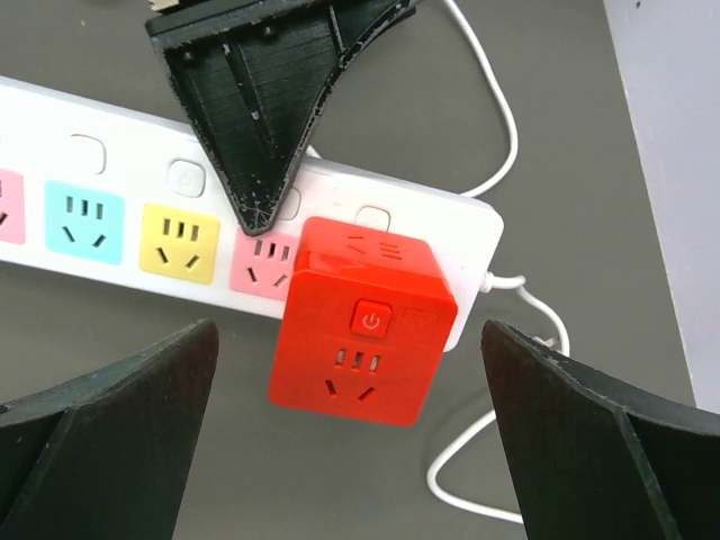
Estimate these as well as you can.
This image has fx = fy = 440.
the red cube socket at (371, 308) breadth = 57 mm
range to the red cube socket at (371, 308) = 147 mm
